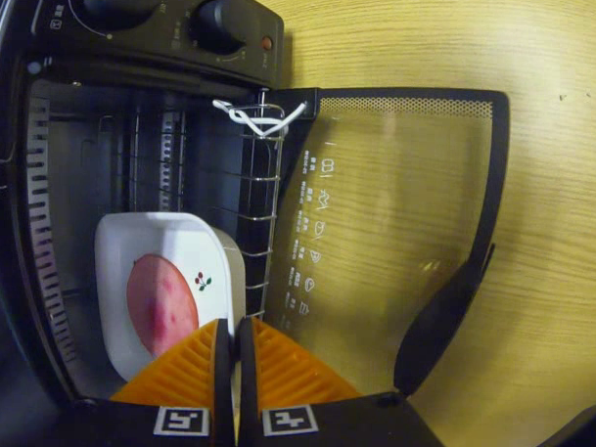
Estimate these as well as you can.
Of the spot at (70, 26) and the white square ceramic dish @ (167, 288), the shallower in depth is the spot at (70, 26).
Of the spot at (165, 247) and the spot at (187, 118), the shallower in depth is the spot at (165, 247).
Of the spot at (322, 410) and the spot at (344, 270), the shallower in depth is the spot at (322, 410).
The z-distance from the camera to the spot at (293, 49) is 21 cm.
